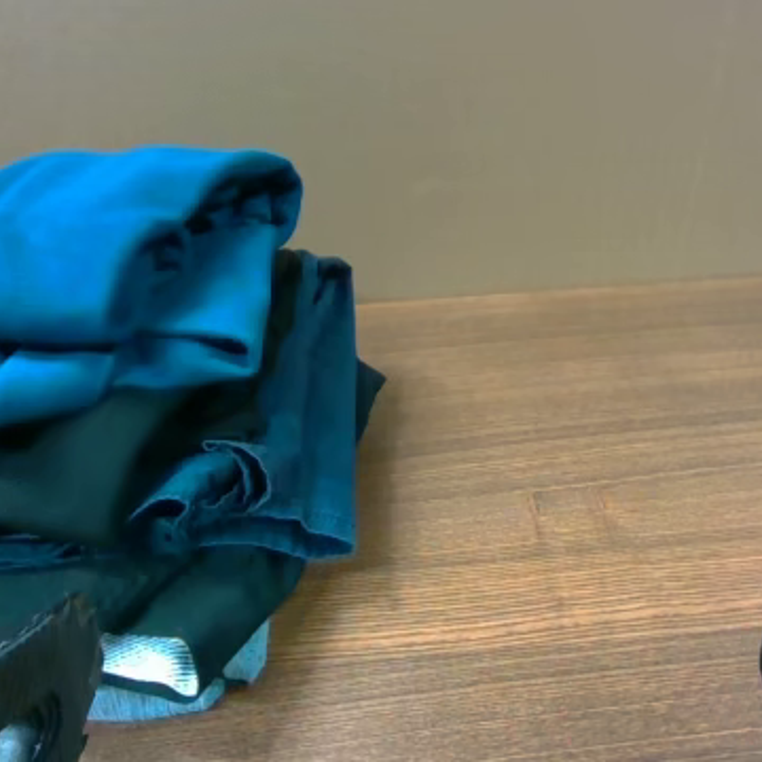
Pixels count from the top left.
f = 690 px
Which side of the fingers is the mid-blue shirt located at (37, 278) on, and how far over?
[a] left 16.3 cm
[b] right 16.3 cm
[a]
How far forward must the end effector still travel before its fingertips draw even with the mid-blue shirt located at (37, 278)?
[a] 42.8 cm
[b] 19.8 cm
[b]
